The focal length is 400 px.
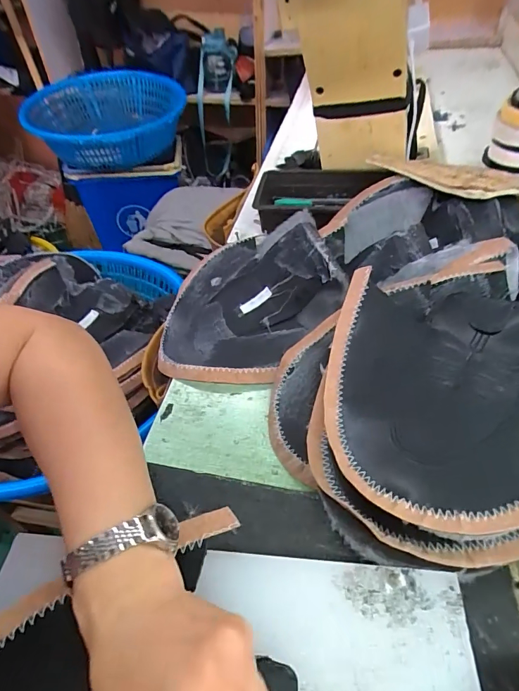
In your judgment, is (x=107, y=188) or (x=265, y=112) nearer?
(x=107, y=188)

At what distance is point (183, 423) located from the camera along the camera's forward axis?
40.0cm

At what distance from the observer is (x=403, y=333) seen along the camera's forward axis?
0.369 m

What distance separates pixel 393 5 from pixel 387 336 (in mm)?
472

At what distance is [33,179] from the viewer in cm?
219.2

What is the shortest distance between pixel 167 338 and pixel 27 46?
1951 millimetres

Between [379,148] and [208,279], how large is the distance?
1.196ft

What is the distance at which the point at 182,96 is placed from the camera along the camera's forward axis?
1.651 m

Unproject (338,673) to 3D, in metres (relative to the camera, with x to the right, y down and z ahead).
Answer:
(0.045, 0.188, 0.225)

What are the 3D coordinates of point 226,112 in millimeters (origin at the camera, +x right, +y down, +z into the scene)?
(-157, -1107, 1895)

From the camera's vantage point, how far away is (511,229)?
0.512 m

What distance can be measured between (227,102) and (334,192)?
1.463m

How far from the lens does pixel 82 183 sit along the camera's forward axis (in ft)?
4.789

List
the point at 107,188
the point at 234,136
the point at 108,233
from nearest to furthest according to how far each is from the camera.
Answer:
1. the point at 107,188
2. the point at 108,233
3. the point at 234,136

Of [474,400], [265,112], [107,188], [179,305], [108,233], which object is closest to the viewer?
[474,400]

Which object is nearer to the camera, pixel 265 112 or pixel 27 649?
pixel 27 649

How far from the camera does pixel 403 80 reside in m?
0.545

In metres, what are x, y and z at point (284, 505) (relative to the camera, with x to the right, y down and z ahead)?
(0.020, 0.127, 0.313)

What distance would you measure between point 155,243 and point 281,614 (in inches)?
39.32

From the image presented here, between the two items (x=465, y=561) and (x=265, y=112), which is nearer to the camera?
(x=465, y=561)

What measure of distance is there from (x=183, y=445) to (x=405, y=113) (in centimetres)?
56.5

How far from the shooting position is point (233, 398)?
419 millimetres

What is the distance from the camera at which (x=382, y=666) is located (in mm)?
226
